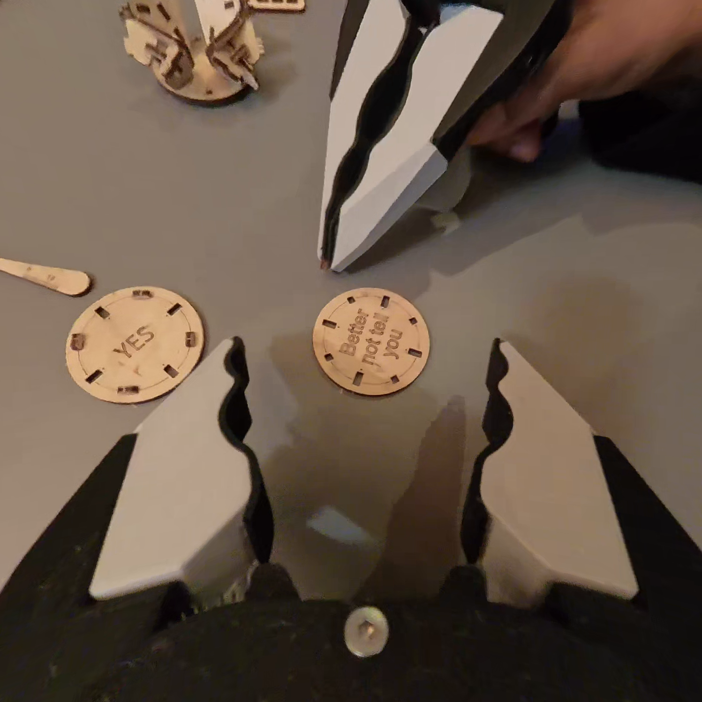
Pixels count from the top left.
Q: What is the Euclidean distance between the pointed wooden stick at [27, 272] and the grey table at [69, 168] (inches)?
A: about 2.5 inches
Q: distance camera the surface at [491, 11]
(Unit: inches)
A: about 5.0 inches
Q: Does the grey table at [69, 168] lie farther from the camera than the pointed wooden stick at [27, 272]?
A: yes
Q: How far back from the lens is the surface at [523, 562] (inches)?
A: about 2.4 inches
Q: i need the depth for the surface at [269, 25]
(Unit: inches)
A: about 10.1 inches
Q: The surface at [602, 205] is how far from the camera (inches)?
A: about 8.5 inches
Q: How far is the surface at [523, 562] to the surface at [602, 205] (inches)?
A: about 9.0 inches
